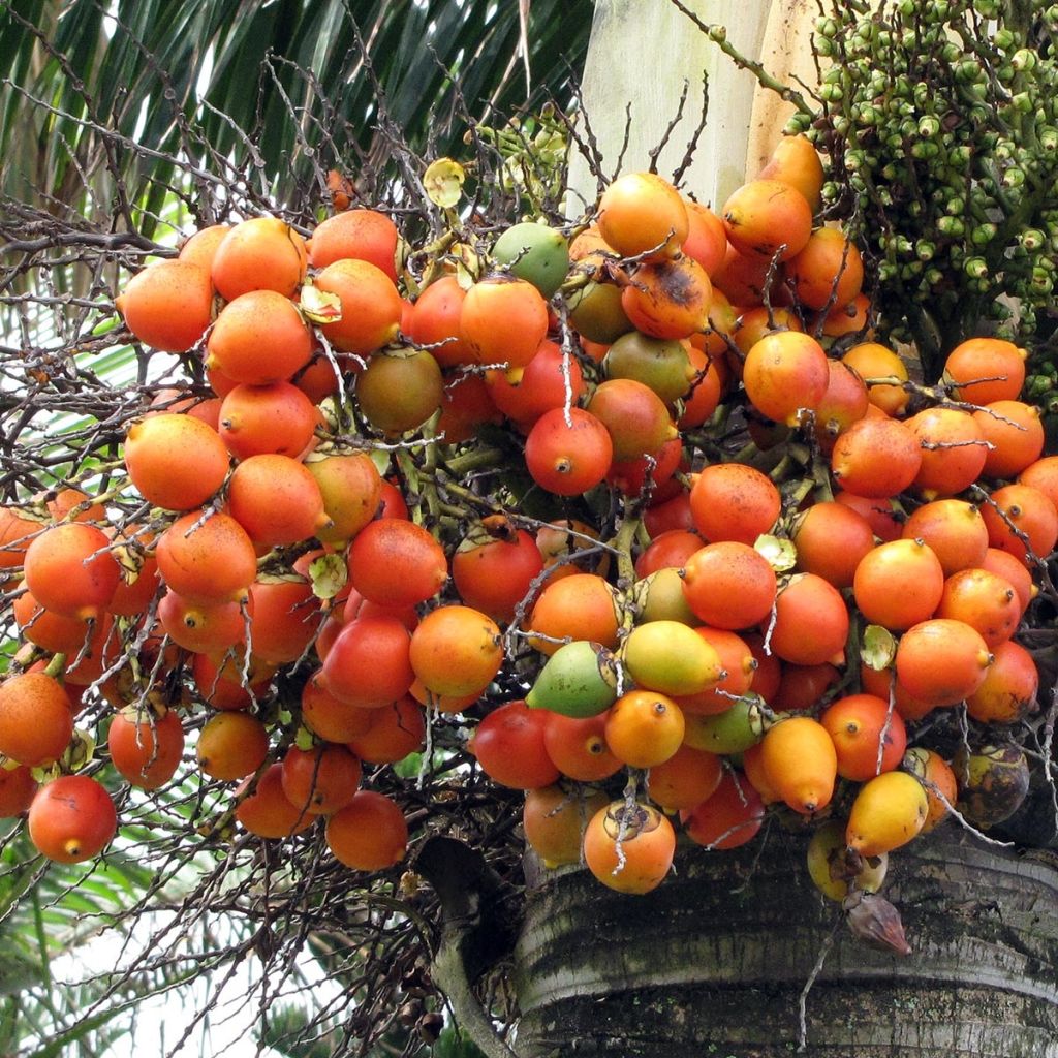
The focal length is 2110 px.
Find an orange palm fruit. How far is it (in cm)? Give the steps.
Position in the image: (801, 763)
Endpoints: (788, 718), (813, 810)
Span in the image = √((813 − 788)² + (810 − 718)²) = 95 px
Actual span ≈ 4.7 cm
Depth = focal length × actual span / span in the image = 2110 × 4.7 / 95 = 104.4 cm
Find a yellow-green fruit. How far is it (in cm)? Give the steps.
Position in the image: (671, 659)
Endpoints: (624, 645), (724, 674)
Span in the image = √((724 − 624)² + (674 − 645)²) = 104 px
Actual span ≈ 5.0 cm
Depth = focal length × actual span / span in the image = 2110 × 5.0 / 104 = 101.4 cm
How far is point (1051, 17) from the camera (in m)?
1.224
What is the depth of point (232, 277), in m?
1.048
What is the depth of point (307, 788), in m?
1.160
